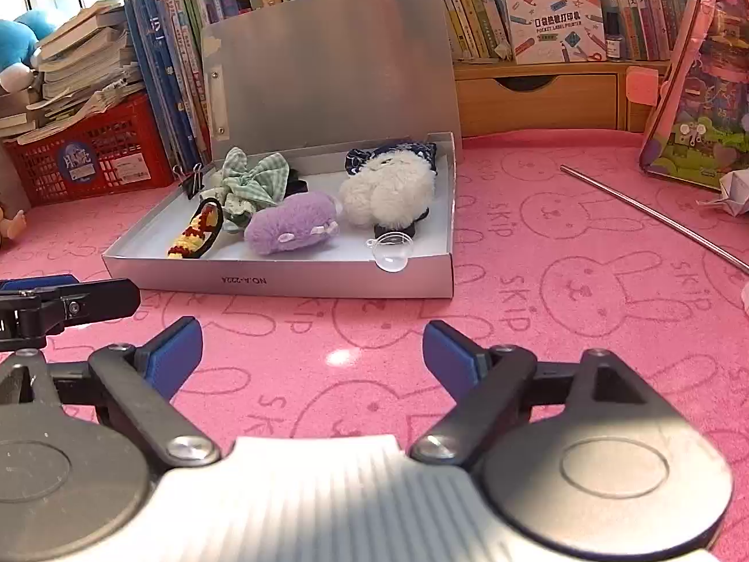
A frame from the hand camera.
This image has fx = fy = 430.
Q1. How long would a straight line from the white plush at (390, 193) to the wooden drawer at (552, 102) be?
A: 173 mm
B: 268 mm
A1. B: 268 mm

Q2. Looking at the picture, what's the actual width of the white plush at (390, 193)?
A: 81 mm
B: 144 mm
A2. A: 81 mm

